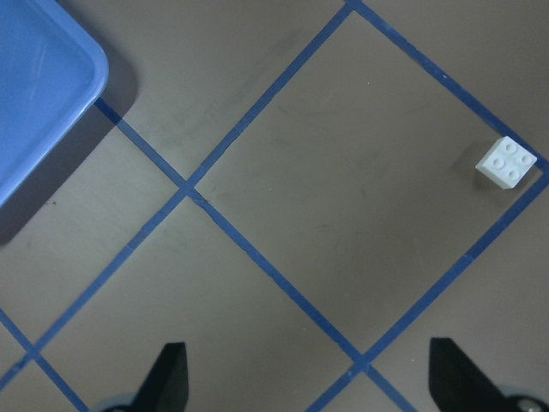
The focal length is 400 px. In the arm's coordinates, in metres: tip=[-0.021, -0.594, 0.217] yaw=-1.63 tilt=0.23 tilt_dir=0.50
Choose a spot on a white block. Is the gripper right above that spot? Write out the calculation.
White block: at (506, 163)
Going straight down, the gripper lands at: (319, 285)
Error right in the picture ≈ 0.160 m
Error up in the picture ≈ 0.104 m
Picture right, in the arm's axes = (cos(yaw), sin(yaw)) = (cos(-1.63), sin(-1.63)) = (-0.059, -0.998)
Picture up, in the arm's axes = (-sin(yaw), cos(yaw)) = (0.998, -0.059)
Move = error right * picture right + error up * picture up = 0.160 * (-0.059, -0.998) + 0.104 * (0.998, -0.059) = (0.094, -0.166) m
Goal = tip + move = (-0.021, -0.594) + (0.094, -0.166) = (0.073, -0.760) m
Length of the move = sqrt(0.094^2 + (-0.166)^2) = 0.191 m
Lined up (within 0.02 m)? 0.191 >= 0.02, so no
